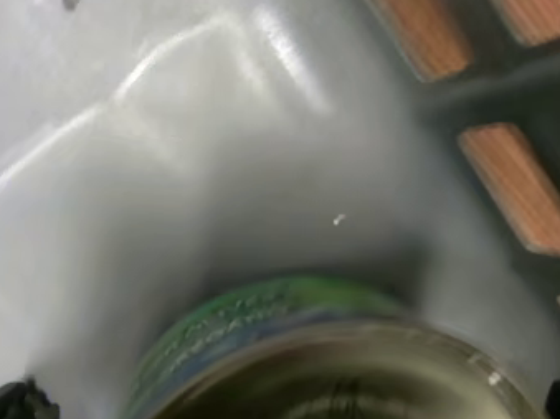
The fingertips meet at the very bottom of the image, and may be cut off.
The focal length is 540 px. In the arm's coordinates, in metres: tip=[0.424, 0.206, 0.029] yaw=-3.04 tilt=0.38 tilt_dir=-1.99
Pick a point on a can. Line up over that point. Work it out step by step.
Can: pixel (298, 386)
Where the gripper would land: (284, 411)
Offset right in the picture ≈ -0.003 m
Offset up in the picture ≈ 0.013 m
Picture right, in the arm's axes = (cos(yaw), sin(yaw)) = (cos(-3.04), sin(-3.04)) = (-0.995, -0.101)
Picture up, in the arm's axes = (-sin(yaw), cos(yaw)) = (0.101, -0.995)
Move = offset right × picture right + offset up × picture up = -0.003 × (-0.995, -0.101) + 0.013 × (0.101, -0.995) = (0.004, -0.013) m
Goal = tip + move = (0.424, 0.206) + (0.004, -0.013) = (0.428, 0.193) m
Length of the move = √(0.004² + (-0.013)²) = 0.014 m
Already lined up (within 0.02 m)? 0.014 < 0.02, so yes
